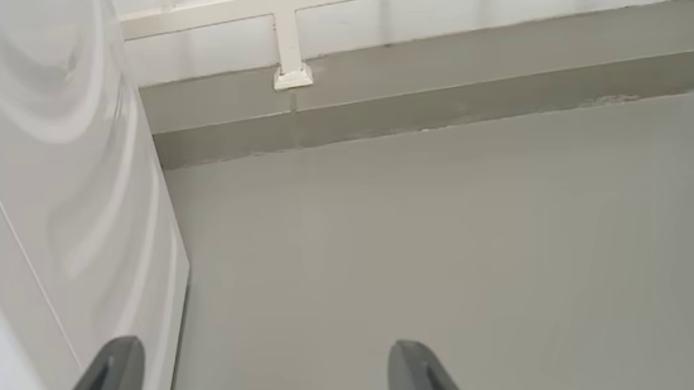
Query: Which is at a greater distance from the camera, the spot at [235, 359] or the spot at [476, 119]?
Result: the spot at [476, 119]
Query: Which is at a greater distance from the camera, the spot at [438, 3] or the spot at [192, 188]?
Result: the spot at [438, 3]
Query: Which is at a greater distance from the camera, the spot at [56, 77] or the spot at [509, 111]?
Result: the spot at [509, 111]
Query: Depth estimate for the spot at [533, 68], please. Write numbers in words.
Result: forty-three inches
Query: In the actual world, the spot at [533, 68] is how far from the spot at [476, 119]? Write numbers in words.
Result: five inches
Query: Distance between the spot at [192, 188] and the spot at [235, 359] please
Write numbers in words.
Result: sixteen inches
Query: Not the pixel distance, the real one: how far is the spot at [509, 111] from the spot at [438, 3]? Write numbers in words.
Result: eleven inches
